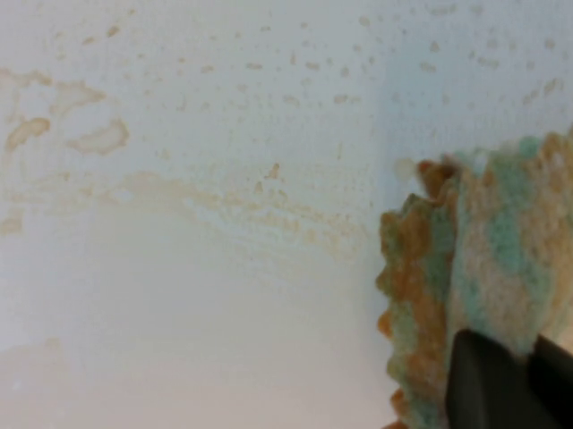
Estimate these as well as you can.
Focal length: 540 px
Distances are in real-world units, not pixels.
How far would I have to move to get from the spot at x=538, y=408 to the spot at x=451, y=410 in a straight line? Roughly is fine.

3 cm

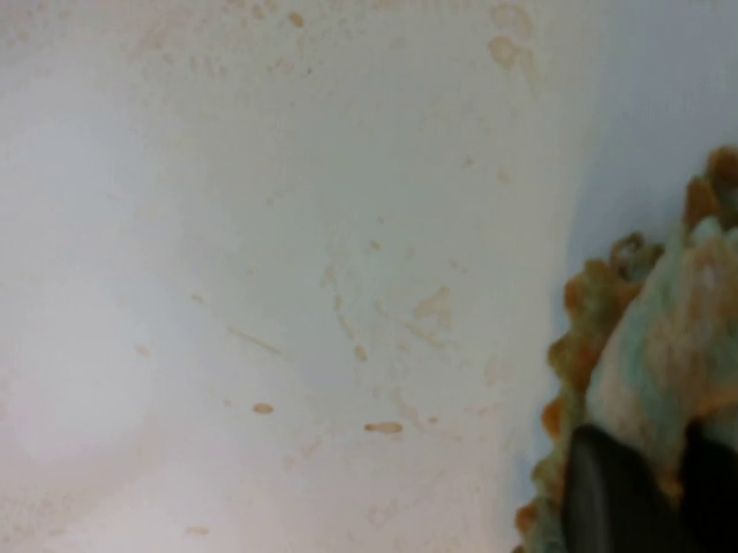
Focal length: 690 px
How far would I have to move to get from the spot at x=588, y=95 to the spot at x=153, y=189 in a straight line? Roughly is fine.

7 cm

